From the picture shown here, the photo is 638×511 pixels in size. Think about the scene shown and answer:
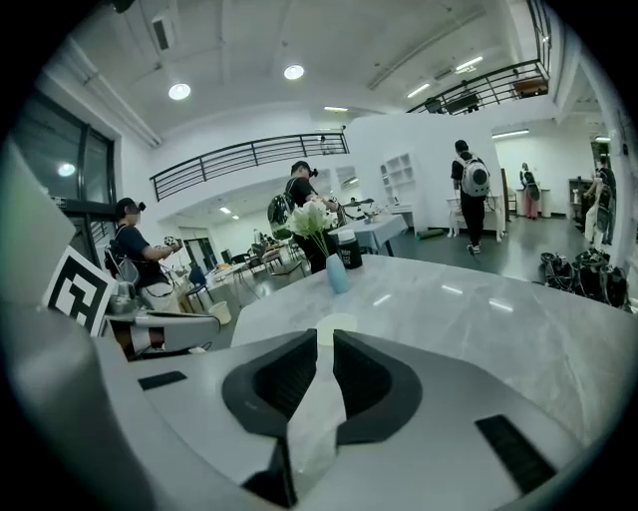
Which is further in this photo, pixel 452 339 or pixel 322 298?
pixel 322 298

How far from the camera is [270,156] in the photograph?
364.7 cm

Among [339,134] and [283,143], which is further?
[339,134]

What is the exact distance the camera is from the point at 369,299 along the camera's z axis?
0.388m

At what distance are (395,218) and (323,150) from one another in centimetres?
407.2

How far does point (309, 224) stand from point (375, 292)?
0.904ft

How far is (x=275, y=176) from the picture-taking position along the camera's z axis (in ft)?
12.366

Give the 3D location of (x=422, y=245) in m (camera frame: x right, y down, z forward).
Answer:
(1.862, -0.246, 2.515)

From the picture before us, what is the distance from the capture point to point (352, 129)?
147.74 inches

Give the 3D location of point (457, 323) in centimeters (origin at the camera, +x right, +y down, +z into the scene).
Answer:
(25.7, 12.6, 21.7)

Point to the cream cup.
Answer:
(333, 322)

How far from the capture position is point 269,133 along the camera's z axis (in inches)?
138.66

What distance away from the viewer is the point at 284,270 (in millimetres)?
2134

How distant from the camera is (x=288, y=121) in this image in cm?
367.8

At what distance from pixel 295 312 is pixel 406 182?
151.02 inches

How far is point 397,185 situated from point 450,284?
3820mm

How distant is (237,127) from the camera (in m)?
3.148

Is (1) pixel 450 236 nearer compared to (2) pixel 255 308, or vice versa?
(2) pixel 255 308
